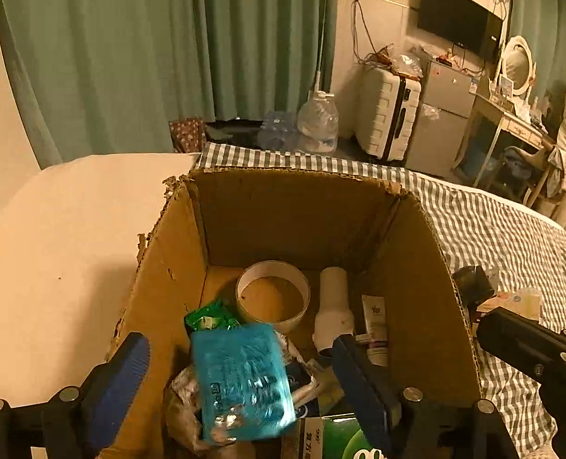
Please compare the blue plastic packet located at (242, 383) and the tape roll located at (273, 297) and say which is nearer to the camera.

the blue plastic packet

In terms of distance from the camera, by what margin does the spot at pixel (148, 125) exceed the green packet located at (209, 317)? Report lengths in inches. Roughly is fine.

32 in

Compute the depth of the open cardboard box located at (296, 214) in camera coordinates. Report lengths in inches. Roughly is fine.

11 in

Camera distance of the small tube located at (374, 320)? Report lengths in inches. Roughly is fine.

11 in

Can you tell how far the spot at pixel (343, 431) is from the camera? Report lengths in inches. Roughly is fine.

6 in

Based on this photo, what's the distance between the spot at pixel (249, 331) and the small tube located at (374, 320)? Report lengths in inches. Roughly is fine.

5 in

